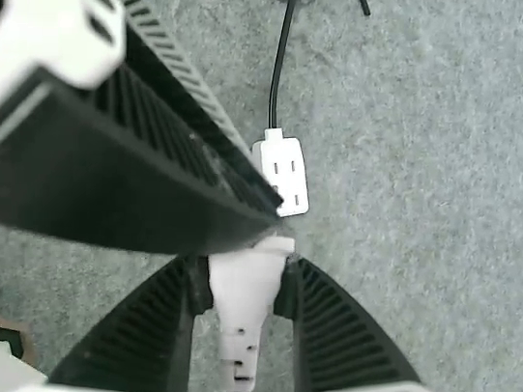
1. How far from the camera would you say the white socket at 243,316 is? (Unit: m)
0.129 meters
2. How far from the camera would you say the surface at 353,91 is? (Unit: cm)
33.8 centimeters
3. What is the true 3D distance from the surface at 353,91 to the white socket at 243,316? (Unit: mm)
251 millimeters
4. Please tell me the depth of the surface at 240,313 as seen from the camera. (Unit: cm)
12.8 centimeters
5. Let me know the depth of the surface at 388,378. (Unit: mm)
84 millimeters
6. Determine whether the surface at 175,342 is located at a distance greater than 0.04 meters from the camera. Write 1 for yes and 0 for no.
1
